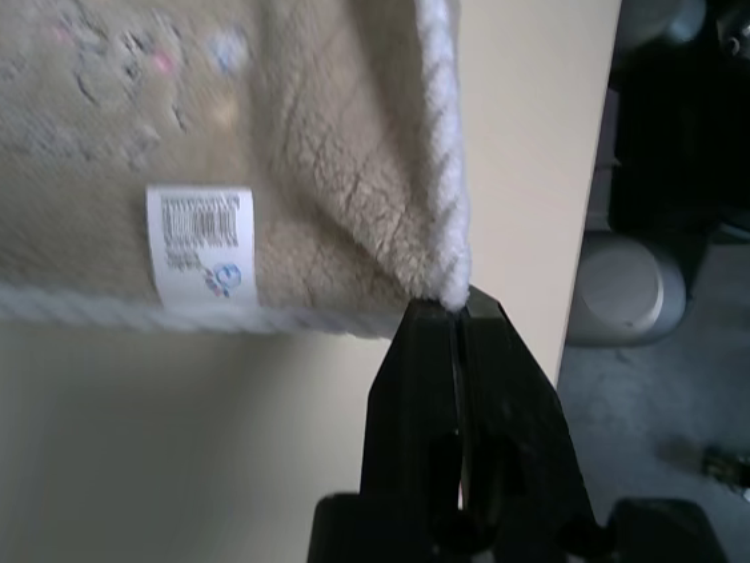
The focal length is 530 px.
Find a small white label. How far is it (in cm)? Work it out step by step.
Pixel: (201, 248)
Edge pixels: (198, 187), (204, 303)
Span in the image = √((204 - 198)² + (303 - 187)²) = 116 px
True span ≈ 3.5 cm
Distance from the camera = focal length · true span / span in the image = 530 · 3.5 / 116 = 16.0 cm
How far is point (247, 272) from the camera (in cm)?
15.7
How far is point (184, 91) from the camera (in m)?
0.163
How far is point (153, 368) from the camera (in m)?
0.154
